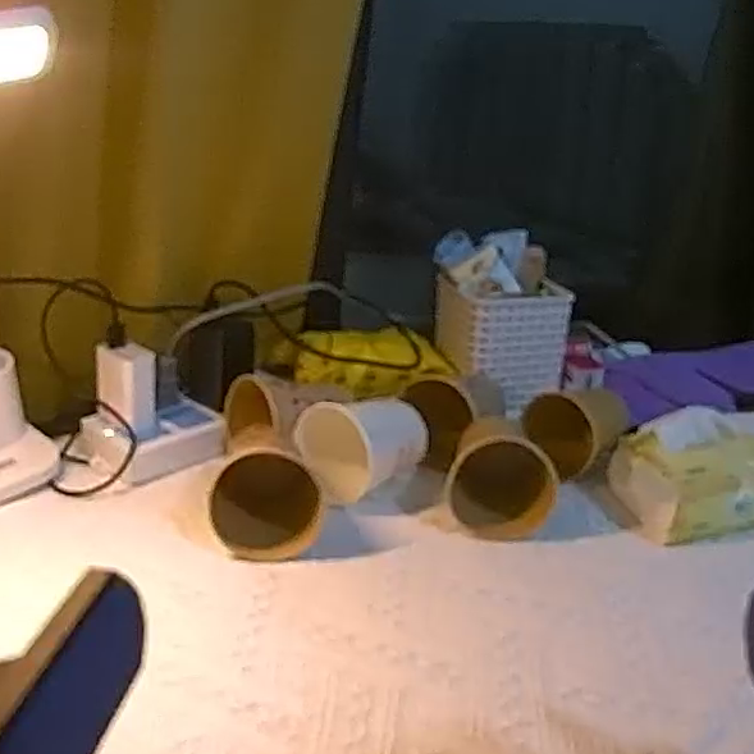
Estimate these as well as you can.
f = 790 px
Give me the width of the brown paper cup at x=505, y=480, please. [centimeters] 7.6 centimeters
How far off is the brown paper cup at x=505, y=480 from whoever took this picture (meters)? 0.537 meters
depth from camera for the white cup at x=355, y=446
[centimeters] 51.6 centimeters
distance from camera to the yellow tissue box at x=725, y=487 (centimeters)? 51.8 centimeters
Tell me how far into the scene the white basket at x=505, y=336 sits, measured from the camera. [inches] 26.4 inches
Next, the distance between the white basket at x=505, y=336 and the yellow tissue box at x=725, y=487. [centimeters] 23.6 centimeters
